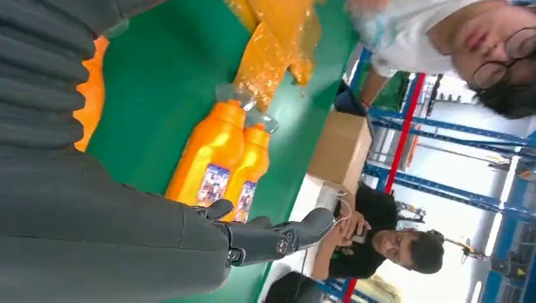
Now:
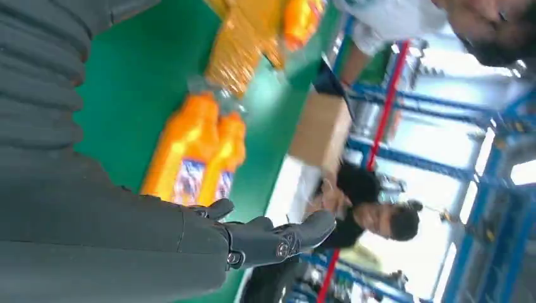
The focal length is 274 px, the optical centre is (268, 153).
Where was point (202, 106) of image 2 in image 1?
[229, 112]
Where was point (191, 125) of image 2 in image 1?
[217, 131]
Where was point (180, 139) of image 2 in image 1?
[206, 145]
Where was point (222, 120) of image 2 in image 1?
[248, 129]
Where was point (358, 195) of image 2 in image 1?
[377, 221]
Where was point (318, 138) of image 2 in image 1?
[338, 157]
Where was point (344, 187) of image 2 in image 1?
[363, 211]
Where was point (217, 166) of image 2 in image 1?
[241, 175]
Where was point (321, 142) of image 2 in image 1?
[341, 161]
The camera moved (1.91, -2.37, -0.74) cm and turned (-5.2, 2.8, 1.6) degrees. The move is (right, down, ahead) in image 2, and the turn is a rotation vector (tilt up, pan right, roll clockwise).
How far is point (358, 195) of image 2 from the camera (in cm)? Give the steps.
In image 1: (377, 221)
Lens distortion: small
With the camera's turn undone = (377, 221) rotated by (5.2, -2.8, -1.6) degrees = (361, 191)
Parallax in y = 191 - 195 = -4 px, too small to triangulate
Estimated depth: about 152.0 cm
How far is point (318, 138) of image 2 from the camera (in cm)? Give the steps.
In image 1: (338, 157)
Lens distortion: small
With the camera's turn undone = (338, 157) rotated by (5.2, -2.8, -1.6) degrees = (324, 130)
Parallax in y = 130 - 138 = -8 px, too small to triangulate
Estimated depth: about 86.0 cm
